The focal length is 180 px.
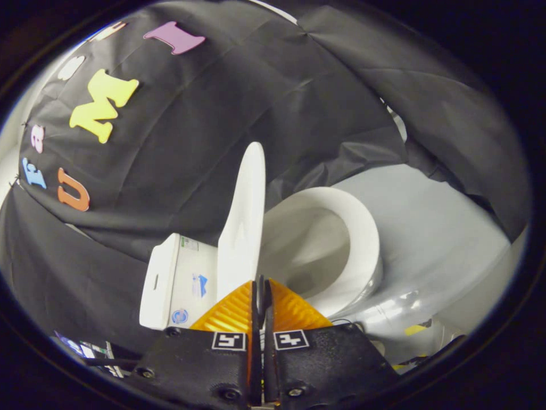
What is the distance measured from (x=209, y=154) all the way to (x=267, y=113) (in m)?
0.381

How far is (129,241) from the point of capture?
3.373ft

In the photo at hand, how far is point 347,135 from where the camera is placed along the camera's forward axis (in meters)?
0.879

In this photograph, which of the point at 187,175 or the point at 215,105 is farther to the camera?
the point at 187,175

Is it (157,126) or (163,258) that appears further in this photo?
(157,126)

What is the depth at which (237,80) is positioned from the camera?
0.628 meters

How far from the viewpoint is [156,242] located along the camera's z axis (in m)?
1.146

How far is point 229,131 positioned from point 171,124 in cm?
29.3

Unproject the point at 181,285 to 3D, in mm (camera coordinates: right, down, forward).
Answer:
(-251, 257, 419)

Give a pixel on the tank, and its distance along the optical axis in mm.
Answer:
(176, 282), 413 mm

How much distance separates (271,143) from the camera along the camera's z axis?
3.064 ft

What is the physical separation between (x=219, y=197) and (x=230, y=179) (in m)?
0.157

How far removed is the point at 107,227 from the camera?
89.2 centimetres

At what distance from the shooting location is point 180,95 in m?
0.594

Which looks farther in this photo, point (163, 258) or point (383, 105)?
point (383, 105)

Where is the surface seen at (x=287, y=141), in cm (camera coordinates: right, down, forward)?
(8.3, -39.4, 93.9)

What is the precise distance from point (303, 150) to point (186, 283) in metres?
0.925

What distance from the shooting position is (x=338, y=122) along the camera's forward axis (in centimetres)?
81.7

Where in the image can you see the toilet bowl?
(346,228)
